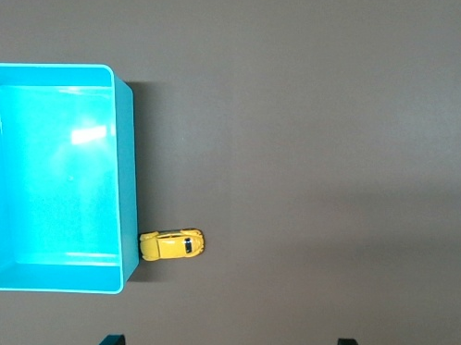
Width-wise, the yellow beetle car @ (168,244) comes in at 5 cm.
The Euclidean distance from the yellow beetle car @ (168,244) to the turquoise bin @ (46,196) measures 23 cm.
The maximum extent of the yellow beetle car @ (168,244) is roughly 11 cm.
